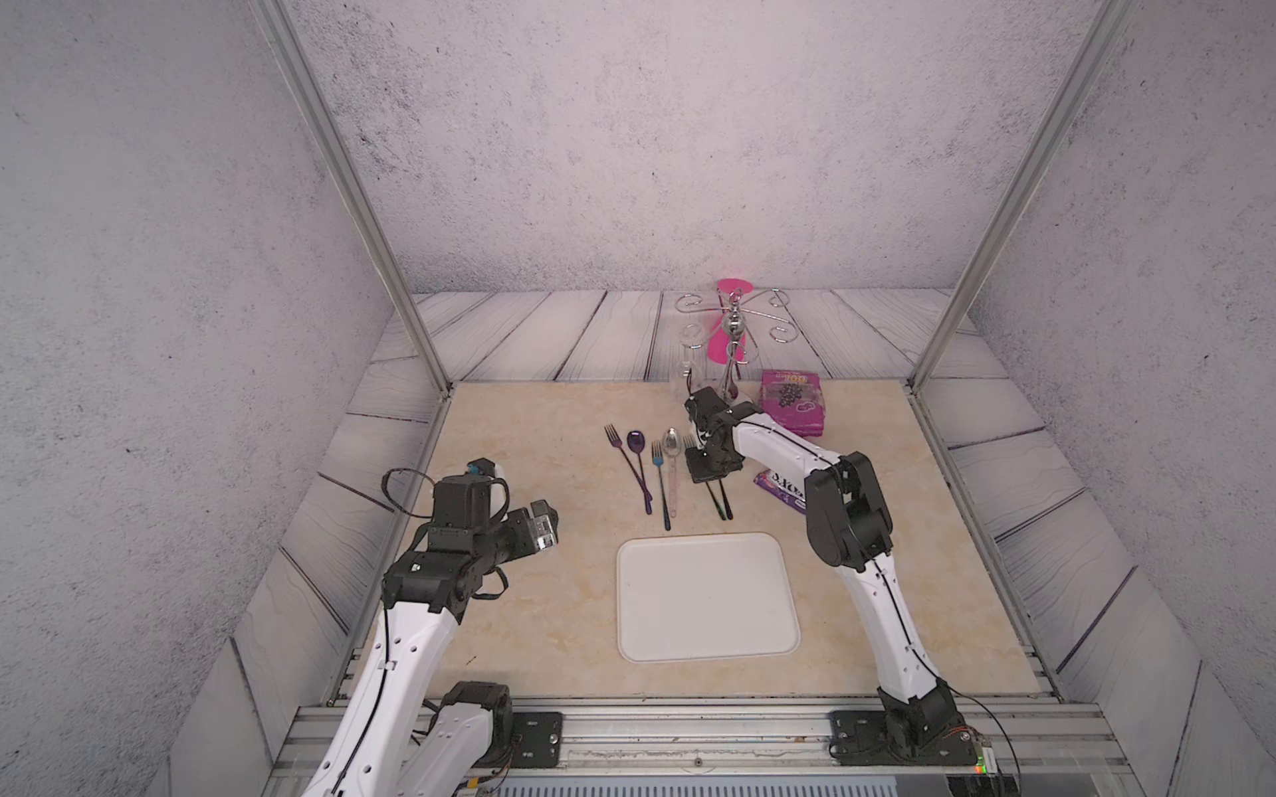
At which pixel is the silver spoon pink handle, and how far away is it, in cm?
(668, 442), 109.4 cm
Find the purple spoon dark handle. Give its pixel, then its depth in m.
(636, 440), 1.109 m
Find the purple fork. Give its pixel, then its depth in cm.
(611, 433), 112.9 cm
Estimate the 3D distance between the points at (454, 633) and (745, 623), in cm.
51.2
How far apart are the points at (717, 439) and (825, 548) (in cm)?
24.4
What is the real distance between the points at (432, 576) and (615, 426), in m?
0.657
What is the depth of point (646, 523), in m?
0.988
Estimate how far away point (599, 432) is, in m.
1.134
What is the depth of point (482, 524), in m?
0.595
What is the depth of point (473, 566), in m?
0.545
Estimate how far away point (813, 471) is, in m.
0.647
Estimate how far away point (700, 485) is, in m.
1.046
